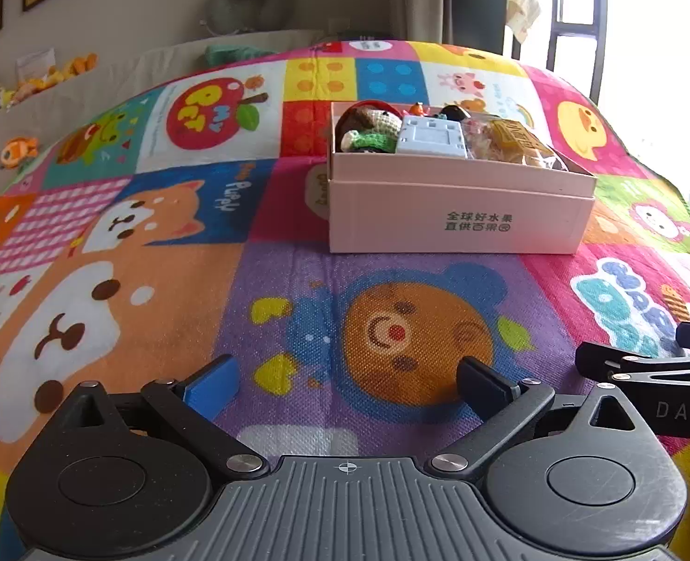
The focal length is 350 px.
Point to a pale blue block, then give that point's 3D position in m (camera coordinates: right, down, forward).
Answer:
(432, 136), at (0.063, -0.105, 0.232)

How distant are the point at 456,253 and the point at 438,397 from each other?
119 mm

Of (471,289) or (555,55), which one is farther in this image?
(555,55)

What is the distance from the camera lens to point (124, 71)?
34.96 inches

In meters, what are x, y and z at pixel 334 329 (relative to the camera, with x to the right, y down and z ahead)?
(-0.006, 0.025, 0.180)

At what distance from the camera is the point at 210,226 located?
26.4 cm

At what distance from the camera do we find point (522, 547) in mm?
37

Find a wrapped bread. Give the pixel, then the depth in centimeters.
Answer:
(517, 145), 21.8 centimeters

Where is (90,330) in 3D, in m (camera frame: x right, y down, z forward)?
(-0.153, 0.031, 0.167)

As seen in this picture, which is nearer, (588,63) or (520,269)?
(520,269)

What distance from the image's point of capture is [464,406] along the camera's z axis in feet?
0.47

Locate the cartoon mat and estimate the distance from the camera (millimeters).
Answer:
(112, 323), 173 millimeters

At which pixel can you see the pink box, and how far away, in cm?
(457, 216), 21.5 cm

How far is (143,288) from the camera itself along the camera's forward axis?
0.655ft

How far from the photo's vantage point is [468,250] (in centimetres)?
23.2

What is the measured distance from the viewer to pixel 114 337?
16.6cm

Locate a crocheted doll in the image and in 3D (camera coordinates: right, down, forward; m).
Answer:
[369,125], at (0.020, -0.129, 0.271)

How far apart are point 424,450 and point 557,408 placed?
64 mm

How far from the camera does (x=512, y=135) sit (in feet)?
0.74

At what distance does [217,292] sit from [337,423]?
11.0 cm

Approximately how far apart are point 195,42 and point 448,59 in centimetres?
91.8

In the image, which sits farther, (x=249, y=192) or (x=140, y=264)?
(x=249, y=192)
